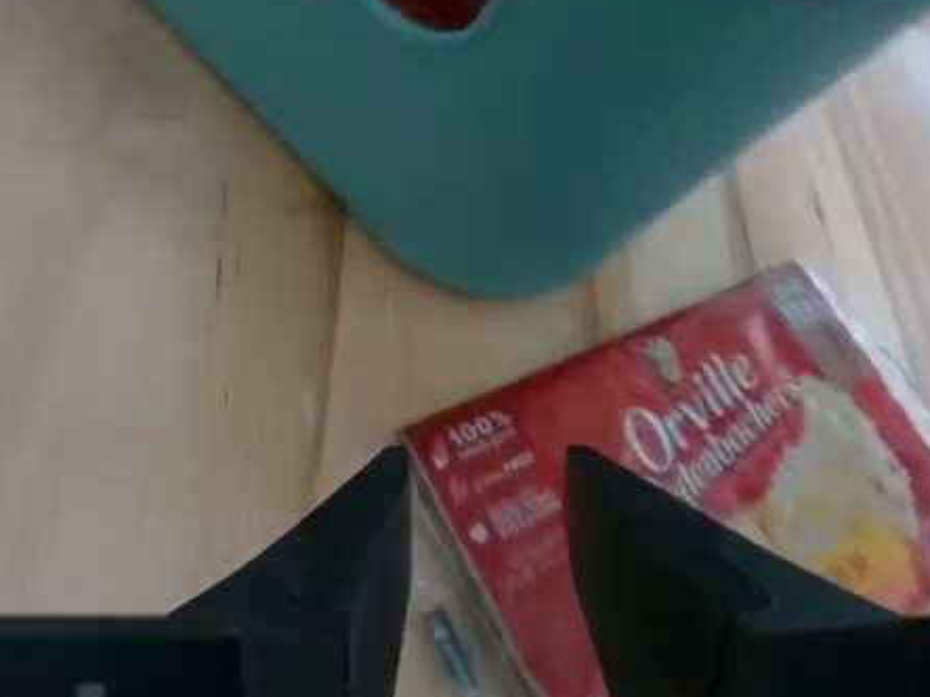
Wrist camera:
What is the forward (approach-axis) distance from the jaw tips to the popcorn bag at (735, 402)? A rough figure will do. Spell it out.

seventy-six millimetres

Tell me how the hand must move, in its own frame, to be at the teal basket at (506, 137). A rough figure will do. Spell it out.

right four millimetres; up forty-nine millimetres; forward forty-two millimetres

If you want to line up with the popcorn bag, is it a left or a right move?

right

